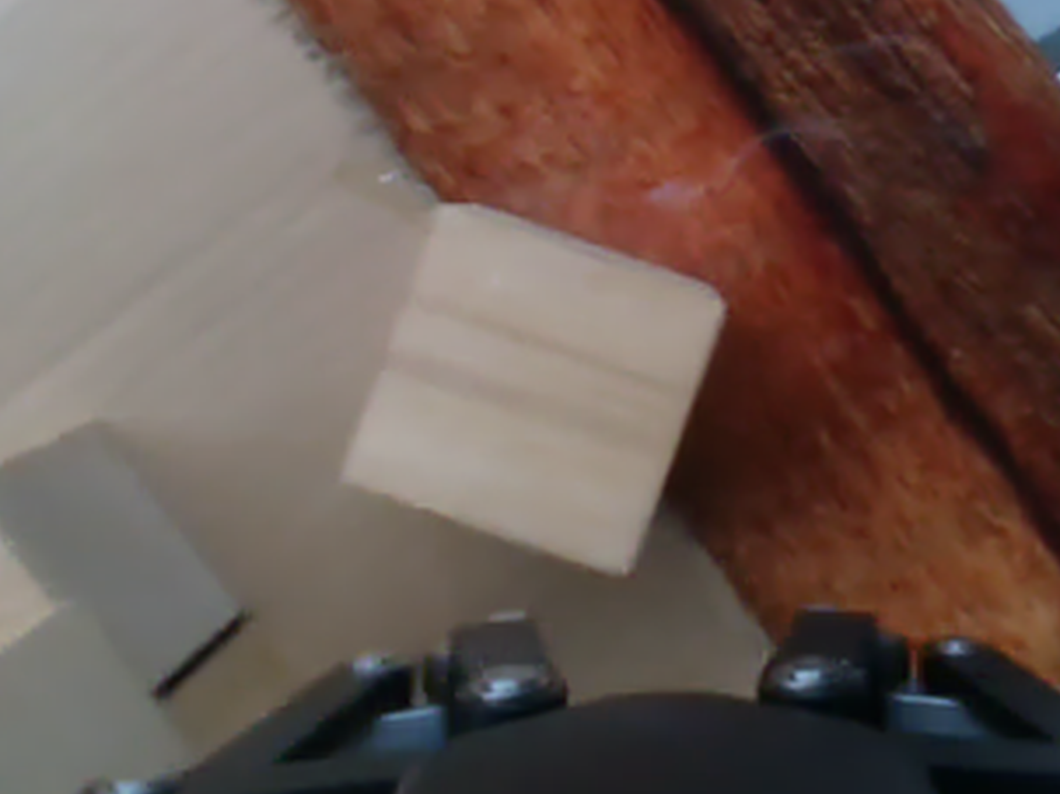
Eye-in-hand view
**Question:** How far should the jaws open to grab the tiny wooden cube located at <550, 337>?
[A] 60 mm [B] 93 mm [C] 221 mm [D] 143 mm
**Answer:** A

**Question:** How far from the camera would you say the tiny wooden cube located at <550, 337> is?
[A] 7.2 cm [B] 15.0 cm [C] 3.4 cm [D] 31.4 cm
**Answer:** D

